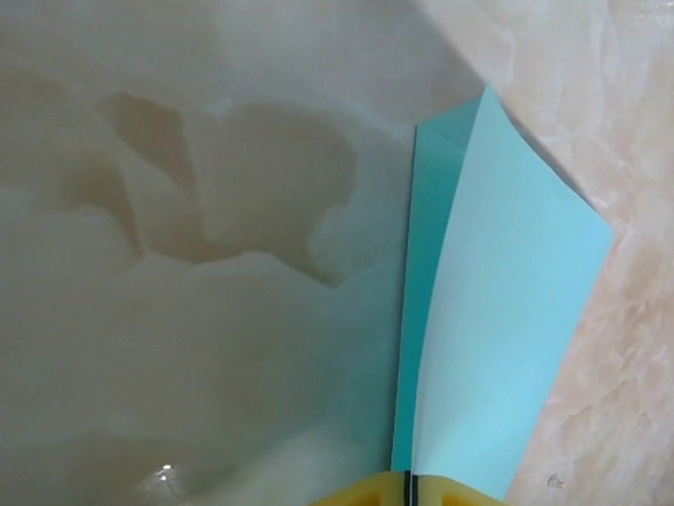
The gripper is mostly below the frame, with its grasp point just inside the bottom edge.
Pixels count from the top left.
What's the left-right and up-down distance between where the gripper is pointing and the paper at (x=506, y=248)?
right 22 mm, then up 27 mm
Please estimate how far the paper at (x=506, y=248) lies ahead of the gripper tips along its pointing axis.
52 mm
